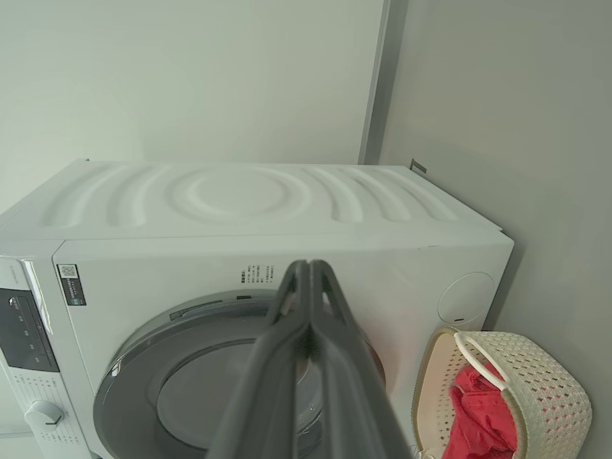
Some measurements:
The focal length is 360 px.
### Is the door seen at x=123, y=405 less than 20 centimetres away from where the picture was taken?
nope

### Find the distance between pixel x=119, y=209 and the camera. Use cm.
57.5 centimetres

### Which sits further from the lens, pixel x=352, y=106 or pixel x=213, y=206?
pixel x=352, y=106

